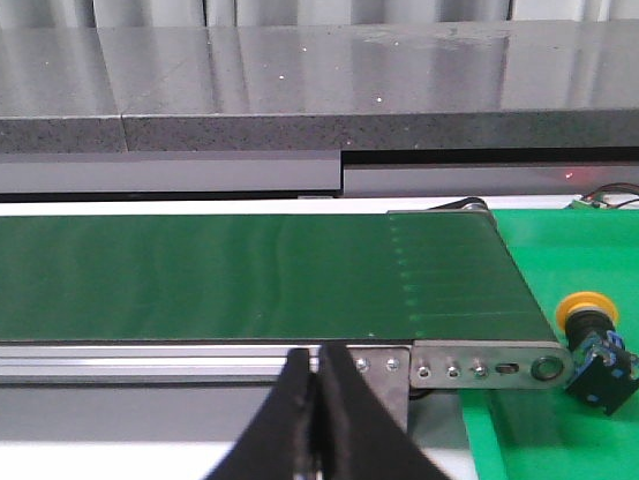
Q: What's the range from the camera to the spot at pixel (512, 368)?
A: Maybe 29.7 cm.
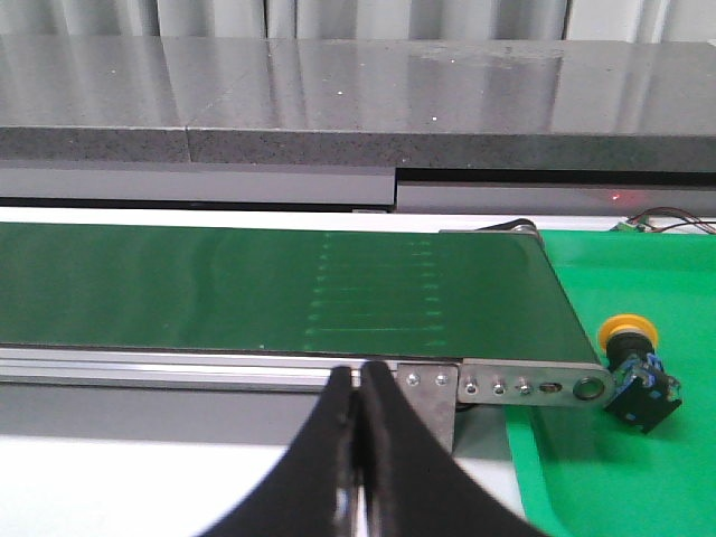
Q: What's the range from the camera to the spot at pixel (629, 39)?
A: Maybe 108.1 cm.
